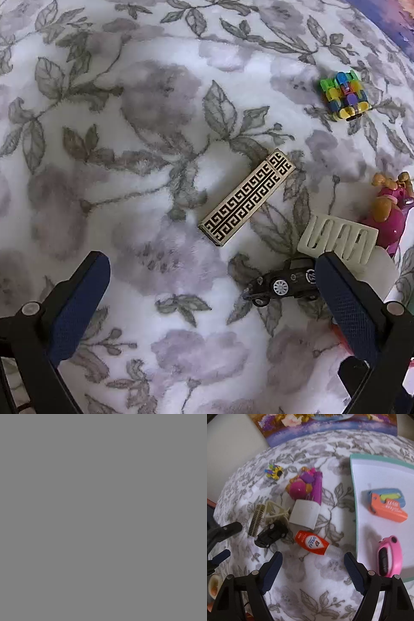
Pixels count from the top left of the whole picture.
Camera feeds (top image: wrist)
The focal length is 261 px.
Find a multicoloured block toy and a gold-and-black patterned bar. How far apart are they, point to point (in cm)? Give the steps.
Multicoloured block toy: pixel (344, 94), depth: about 19.2 cm
Gold-and-black patterned bar: pixel (245, 198), depth: about 16.7 cm
Gap in the image plane: about 12.5 cm
Depth gap = 19.2 - 16.7 = 2.5 cm
Distance = sqrt(gap in the image plane^2 + depth gap^2) = sqrt(12.5^2 + 2.5^2) = 12.7 cm
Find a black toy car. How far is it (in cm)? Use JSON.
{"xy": [283, 282], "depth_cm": 14.2}
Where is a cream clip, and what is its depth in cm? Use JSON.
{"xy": [337, 236], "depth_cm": 15.1}
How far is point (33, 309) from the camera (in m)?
0.063
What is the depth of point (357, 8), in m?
0.294
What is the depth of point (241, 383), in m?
0.147
